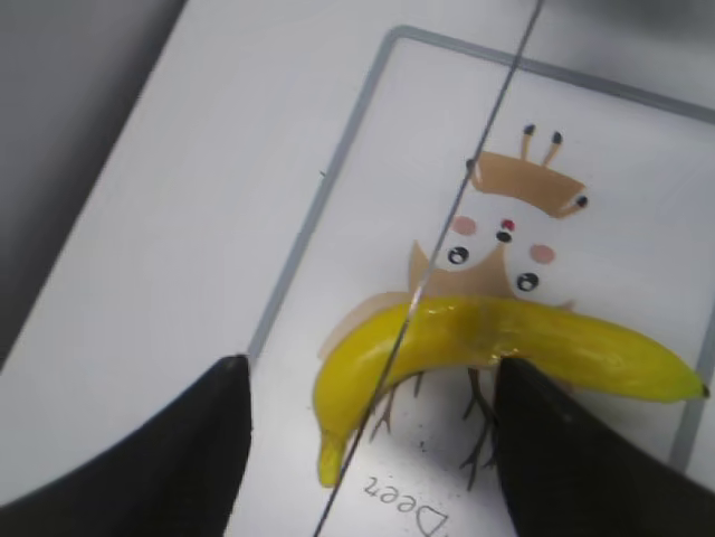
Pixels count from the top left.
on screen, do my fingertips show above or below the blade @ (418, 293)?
The fingertips appear below the blade @ (418, 293) in the frame.
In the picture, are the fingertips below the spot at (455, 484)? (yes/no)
No.
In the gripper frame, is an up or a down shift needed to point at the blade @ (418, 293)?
It's down in the gripper's frame.
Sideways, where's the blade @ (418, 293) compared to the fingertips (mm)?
It comes to 28 millimeters to the right.
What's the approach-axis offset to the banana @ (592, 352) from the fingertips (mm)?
The banana @ (592, 352): 119 millimeters.
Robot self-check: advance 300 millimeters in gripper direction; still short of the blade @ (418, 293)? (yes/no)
no
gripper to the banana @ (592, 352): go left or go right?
Right!
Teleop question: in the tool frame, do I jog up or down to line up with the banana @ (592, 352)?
It's down.
